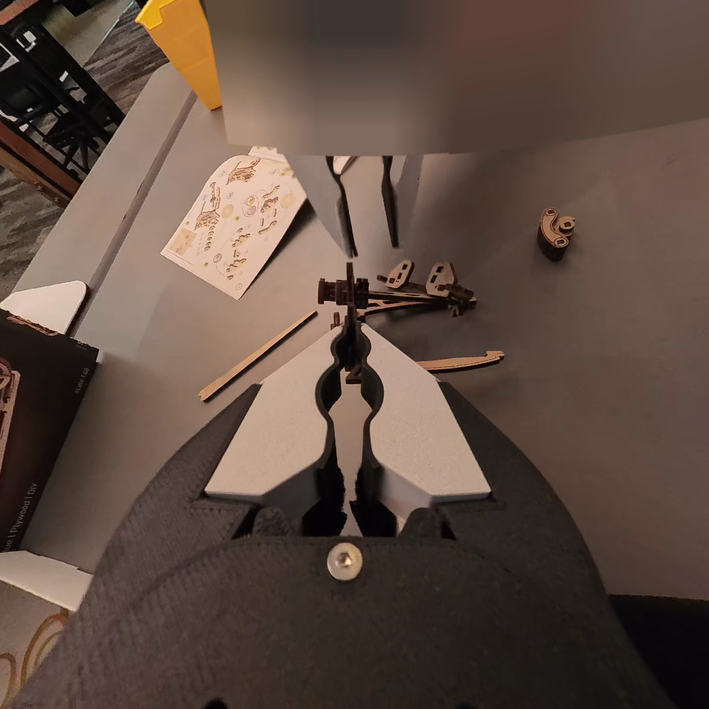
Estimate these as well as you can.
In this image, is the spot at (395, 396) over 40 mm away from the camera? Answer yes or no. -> yes
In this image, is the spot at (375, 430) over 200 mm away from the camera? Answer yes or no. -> no
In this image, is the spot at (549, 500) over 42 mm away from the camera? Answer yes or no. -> yes
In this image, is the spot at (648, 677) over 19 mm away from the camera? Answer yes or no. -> yes
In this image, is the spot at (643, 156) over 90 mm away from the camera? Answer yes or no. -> yes
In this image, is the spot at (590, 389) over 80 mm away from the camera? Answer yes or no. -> yes
